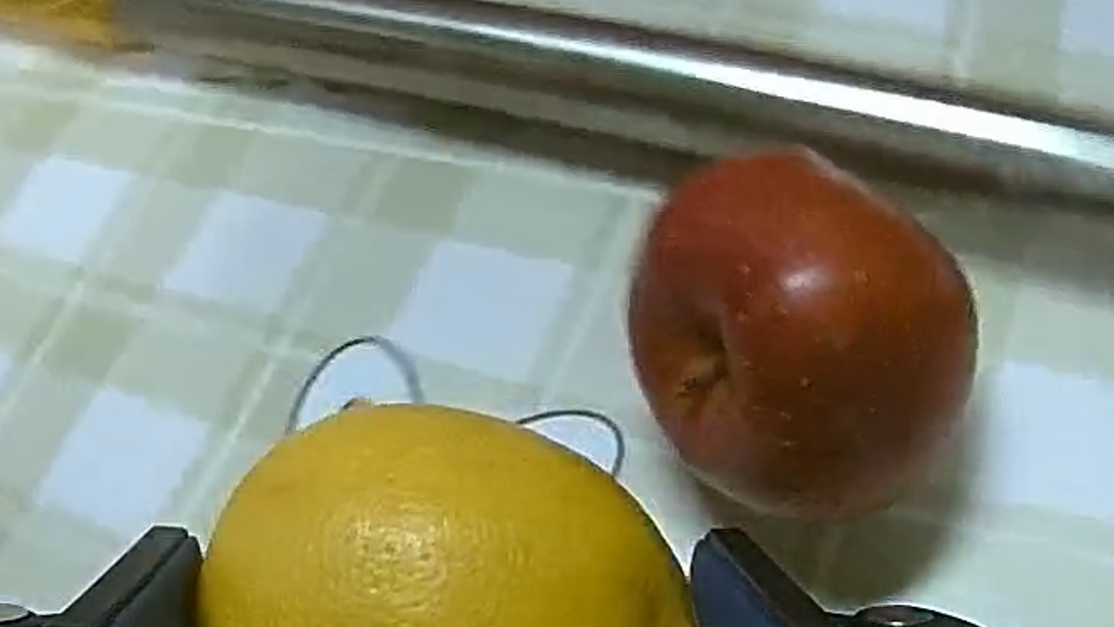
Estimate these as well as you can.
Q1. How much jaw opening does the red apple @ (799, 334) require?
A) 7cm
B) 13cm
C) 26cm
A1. A)

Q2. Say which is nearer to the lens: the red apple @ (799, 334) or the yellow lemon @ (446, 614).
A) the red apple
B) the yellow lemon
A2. B)

